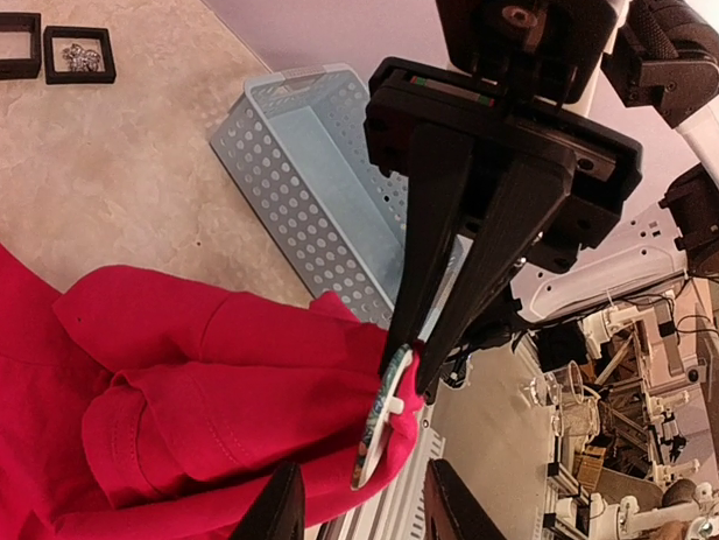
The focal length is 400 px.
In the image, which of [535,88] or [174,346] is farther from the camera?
[174,346]

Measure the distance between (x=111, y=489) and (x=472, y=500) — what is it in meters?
0.146

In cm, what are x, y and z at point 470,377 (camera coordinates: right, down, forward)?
(16.8, 16.2, 58.9)

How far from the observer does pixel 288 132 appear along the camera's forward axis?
471mm

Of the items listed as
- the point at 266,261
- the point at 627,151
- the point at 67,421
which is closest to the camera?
the point at 627,151

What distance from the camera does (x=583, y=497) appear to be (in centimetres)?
76.1

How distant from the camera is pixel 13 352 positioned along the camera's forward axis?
7.05 inches

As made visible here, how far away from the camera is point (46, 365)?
19.7 cm

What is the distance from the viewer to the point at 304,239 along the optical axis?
37.8 centimetres

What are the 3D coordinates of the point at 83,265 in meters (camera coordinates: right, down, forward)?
(-0.202, -0.003, 0.252)

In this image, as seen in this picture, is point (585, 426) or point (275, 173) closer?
point (275, 173)

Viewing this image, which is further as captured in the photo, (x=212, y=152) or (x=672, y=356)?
(x=672, y=356)

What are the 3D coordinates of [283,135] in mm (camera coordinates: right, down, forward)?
(-90, -159, 462)

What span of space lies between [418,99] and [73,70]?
0.341 meters

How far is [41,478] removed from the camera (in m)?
0.161

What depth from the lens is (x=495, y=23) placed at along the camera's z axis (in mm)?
68

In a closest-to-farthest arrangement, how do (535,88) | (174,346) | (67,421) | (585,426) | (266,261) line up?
(535,88) → (174,346) → (67,421) → (266,261) → (585,426)

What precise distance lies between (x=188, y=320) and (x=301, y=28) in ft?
1.611

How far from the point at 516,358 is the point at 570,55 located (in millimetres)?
758

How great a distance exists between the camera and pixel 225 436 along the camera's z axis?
123 mm

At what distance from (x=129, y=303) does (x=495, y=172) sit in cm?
17.5

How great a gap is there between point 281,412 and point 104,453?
79 millimetres

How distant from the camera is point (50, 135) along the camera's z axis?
9.90 inches
